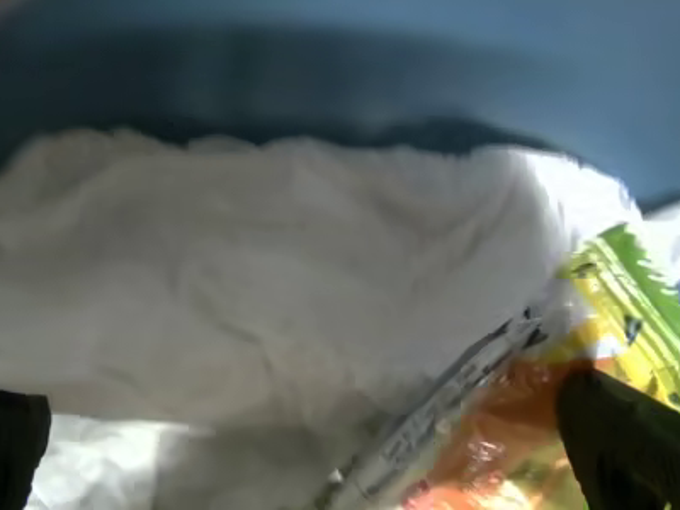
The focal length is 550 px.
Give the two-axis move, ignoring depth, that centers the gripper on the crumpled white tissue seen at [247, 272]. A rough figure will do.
Left: 9 mm and up: 16 mm
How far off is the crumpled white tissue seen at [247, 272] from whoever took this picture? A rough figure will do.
103 mm
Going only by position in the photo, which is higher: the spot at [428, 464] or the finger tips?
The finger tips
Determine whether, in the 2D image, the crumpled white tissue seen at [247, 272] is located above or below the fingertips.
Above
